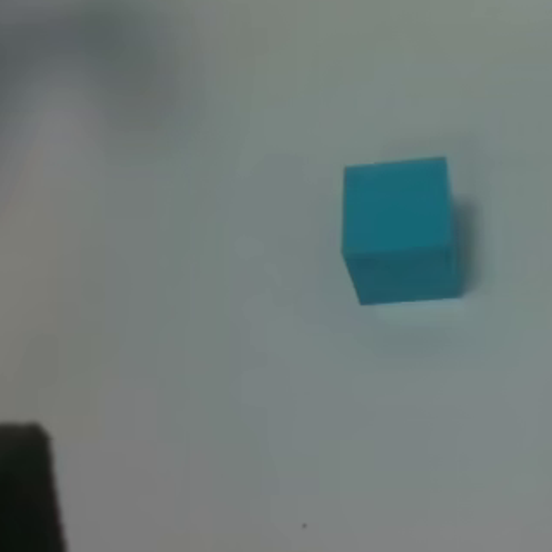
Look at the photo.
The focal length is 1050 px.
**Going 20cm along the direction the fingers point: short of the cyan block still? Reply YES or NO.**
YES

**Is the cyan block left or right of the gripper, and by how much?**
Right 1.4cm

